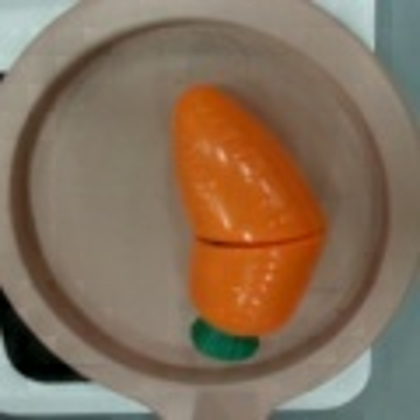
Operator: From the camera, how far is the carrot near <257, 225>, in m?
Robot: 0.131
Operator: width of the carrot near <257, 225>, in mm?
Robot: 33
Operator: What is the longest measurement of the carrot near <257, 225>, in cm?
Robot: 6.0
